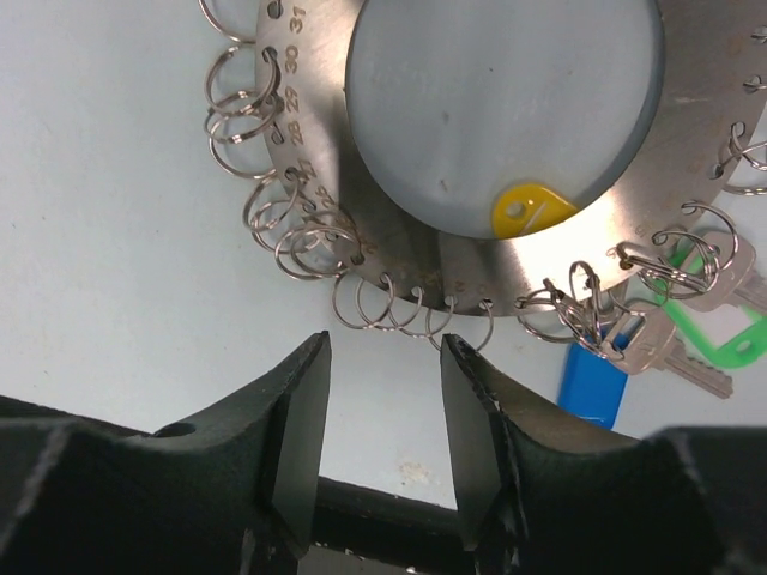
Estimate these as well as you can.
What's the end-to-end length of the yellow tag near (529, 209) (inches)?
0.9 in.
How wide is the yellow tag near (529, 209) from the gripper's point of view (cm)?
1.5 cm.
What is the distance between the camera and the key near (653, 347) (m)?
0.165 m.
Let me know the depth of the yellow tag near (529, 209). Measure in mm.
149 mm.
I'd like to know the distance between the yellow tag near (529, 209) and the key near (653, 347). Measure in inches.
2.7 in.
